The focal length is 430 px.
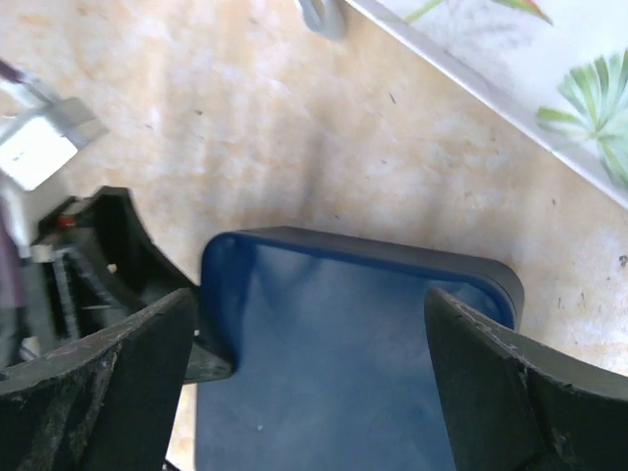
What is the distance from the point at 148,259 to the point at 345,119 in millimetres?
161

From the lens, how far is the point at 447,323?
0.12 meters

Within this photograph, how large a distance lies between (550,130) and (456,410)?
0.17 metres

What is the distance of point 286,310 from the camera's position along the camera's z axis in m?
0.24

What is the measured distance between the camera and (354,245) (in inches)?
9.94

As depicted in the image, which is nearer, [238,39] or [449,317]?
[449,317]

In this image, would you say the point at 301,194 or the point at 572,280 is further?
the point at 301,194

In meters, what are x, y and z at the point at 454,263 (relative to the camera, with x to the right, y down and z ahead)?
(0.073, 0.015, 0.220)

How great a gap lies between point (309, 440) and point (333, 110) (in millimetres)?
209

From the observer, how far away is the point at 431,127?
0.846 feet

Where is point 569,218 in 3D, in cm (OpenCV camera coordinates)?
(13.8, -0.9, 22.5)

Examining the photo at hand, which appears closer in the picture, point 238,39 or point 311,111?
point 311,111

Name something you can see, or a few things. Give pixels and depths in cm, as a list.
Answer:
- box (337, 372): 22.8 cm

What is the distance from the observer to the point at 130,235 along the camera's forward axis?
273 mm

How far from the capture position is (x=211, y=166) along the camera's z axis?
349 mm

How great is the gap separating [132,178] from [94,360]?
0.35m

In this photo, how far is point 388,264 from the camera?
0.21 meters

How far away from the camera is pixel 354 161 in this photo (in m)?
0.28
